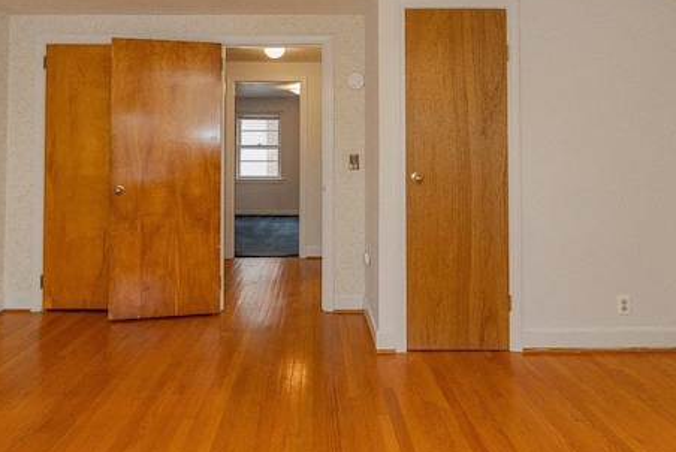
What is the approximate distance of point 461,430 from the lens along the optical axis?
209cm

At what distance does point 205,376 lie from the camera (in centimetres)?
256

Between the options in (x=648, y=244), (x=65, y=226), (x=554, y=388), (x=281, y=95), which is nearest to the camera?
(x=554, y=388)

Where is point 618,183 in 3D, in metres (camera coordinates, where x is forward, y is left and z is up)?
(3.04, -1.62, 0.25)

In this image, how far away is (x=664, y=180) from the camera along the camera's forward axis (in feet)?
10.00

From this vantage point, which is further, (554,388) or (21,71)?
(21,71)

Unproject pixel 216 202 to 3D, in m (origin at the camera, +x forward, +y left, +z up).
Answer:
(3.60, 0.89, 0.17)

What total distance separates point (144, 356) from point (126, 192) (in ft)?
4.00

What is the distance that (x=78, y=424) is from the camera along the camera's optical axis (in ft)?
6.66

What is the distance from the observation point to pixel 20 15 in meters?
3.48

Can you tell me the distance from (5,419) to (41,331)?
1.28 m

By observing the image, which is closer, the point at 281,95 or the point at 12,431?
the point at 12,431

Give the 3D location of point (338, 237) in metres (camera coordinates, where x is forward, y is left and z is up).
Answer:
(3.78, 0.00, -0.08)

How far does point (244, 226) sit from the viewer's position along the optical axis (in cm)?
896

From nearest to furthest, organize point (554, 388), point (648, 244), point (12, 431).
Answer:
1. point (12, 431)
2. point (554, 388)
3. point (648, 244)

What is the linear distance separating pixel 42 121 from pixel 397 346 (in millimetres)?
2946

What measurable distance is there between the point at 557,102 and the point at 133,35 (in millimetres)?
2912

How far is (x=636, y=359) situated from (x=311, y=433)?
6.51ft

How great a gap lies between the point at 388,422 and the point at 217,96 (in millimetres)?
2492

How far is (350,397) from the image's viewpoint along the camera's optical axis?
2.37m

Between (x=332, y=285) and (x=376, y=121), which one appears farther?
(x=332, y=285)

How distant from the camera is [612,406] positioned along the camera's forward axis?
7.72 feet

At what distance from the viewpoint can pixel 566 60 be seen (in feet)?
9.81
